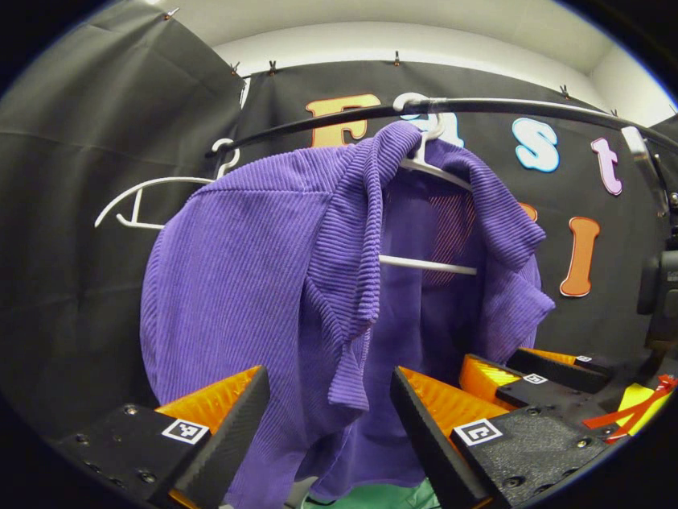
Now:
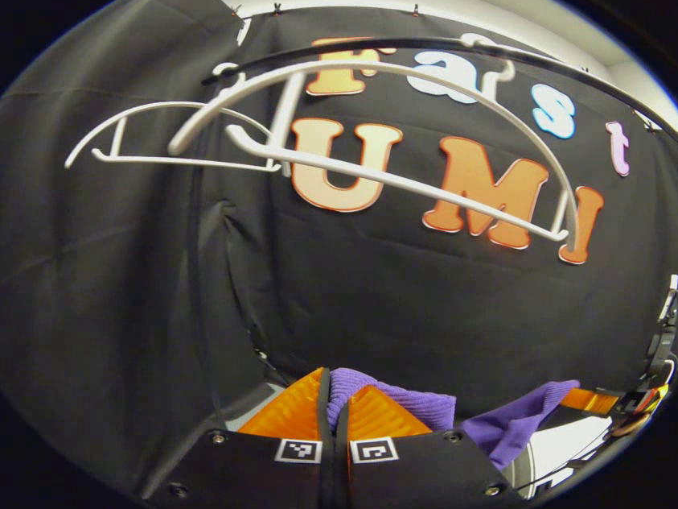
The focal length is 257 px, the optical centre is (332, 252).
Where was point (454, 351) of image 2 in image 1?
hidden
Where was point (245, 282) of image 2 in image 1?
hidden
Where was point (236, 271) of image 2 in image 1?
hidden
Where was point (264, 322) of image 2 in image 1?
hidden
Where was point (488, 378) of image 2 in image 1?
hidden
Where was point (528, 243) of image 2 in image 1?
hidden
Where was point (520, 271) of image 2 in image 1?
hidden
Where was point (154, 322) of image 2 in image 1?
hidden
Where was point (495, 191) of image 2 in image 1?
hidden
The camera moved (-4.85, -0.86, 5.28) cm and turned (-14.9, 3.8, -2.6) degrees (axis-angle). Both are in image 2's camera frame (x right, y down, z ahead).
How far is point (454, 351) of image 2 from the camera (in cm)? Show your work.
Match in image 1: hidden, so can't triangulate
Estimated depth ≈ 80.1 cm
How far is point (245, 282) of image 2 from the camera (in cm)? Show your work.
Match in image 1: hidden, so can't triangulate
Estimated depth ≈ 100.2 cm
